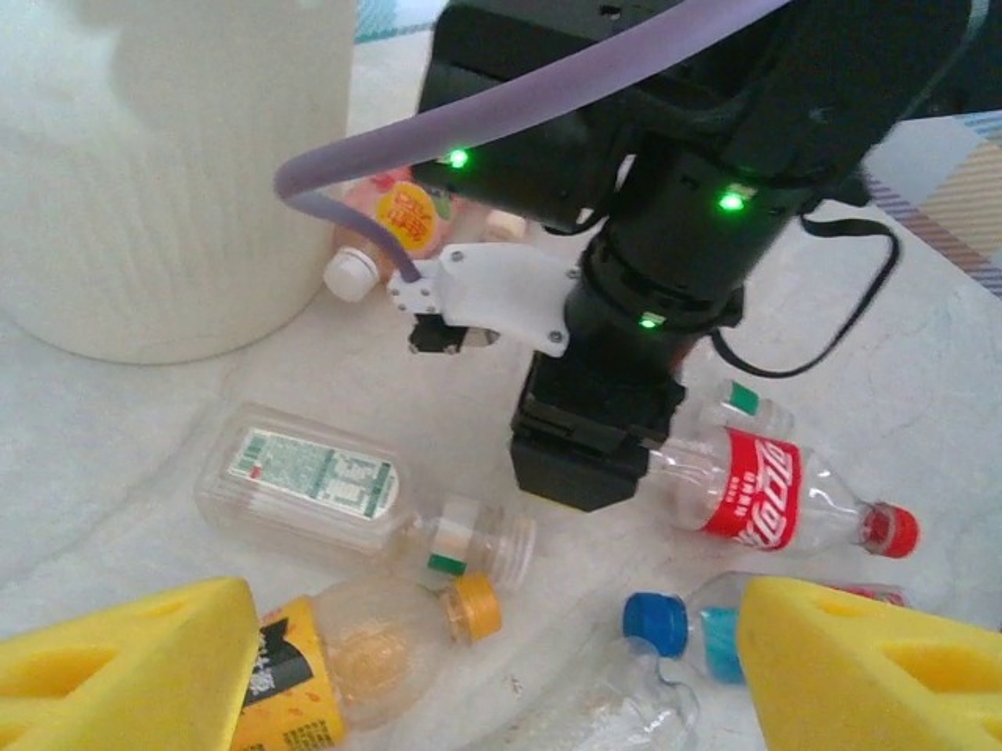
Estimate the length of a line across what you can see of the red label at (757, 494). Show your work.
Physical size ≈ 5.9 cm
Edge pixels: (746, 543), (770, 440)
Size in pixels = √((770 − 746)² + (543 − 440)²) = 106 px
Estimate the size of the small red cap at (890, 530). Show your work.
Physical size ≈ 3.0 cm
Edge pixels: (864, 524), (918, 538)
Size in pixels = √((918 − 864)² + (538 − 524)²) = 56 px
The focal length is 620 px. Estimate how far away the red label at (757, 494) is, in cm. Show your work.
Distance from the camera = focal length × physical size ÷ size in pixels = 620 × 5.9 ÷ 106 = 34.5 cm
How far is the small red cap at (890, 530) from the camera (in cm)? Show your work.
Distance from the camera = focal length × physical size ÷ size in pixels = 620 × 3.0 ÷ 56 = 33.2 cm
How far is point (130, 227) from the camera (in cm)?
27.4
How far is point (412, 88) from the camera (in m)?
0.583
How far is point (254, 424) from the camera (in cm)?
30.0
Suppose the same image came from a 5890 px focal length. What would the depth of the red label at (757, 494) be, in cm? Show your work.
Distance from the camera = focal length × physical size ÷ size in pixels = 5890 × 5.9 ÷ 106 = 327.8 cm
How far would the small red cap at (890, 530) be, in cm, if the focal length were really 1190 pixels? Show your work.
Distance from the camera = focal length × physical size ÷ size in pixels = 1190 × 3.0 ÷ 56 = 63.8 cm
